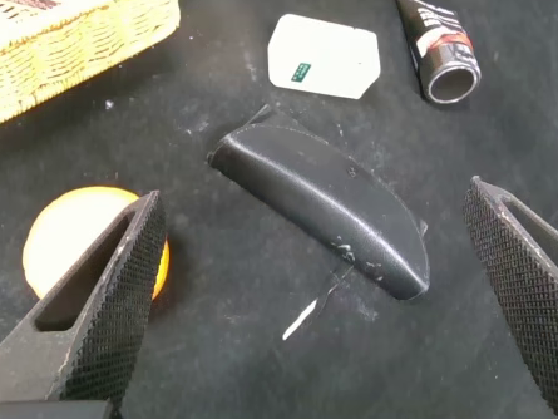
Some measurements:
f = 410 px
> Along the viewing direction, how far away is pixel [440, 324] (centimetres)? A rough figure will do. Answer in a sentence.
The camera is separated from pixel [440, 324] by 31 centimetres.
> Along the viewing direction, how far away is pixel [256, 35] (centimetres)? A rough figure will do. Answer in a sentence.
The camera is separated from pixel [256, 35] by 34 centimetres.
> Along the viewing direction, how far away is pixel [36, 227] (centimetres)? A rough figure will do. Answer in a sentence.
The camera is separated from pixel [36, 227] by 20 centimetres.
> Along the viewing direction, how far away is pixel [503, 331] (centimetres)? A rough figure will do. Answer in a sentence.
The camera is separated from pixel [503, 331] by 33 centimetres.
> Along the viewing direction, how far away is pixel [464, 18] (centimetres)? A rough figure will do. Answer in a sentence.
The camera is separated from pixel [464, 18] by 43 centimetres.
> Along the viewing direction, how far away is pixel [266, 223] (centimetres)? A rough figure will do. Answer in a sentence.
The camera is separated from pixel [266, 223] by 29 centimetres.
